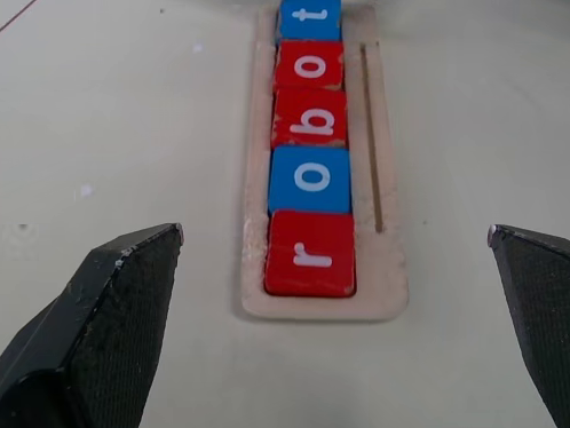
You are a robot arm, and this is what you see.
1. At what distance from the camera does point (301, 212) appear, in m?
0.169 m
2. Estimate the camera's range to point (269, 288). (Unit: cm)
15.9 cm
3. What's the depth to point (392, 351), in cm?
15.3 cm
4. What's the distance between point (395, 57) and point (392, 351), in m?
0.142 m
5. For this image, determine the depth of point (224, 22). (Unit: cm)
23.3 cm
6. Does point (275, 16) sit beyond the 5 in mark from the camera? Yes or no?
yes
